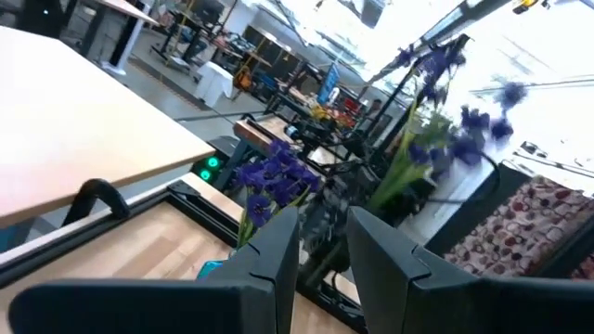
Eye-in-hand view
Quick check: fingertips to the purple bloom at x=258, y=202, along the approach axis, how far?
23.7 centimetres
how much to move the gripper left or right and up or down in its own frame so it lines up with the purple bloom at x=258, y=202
left 6.1 centimetres / down 10.9 centimetres
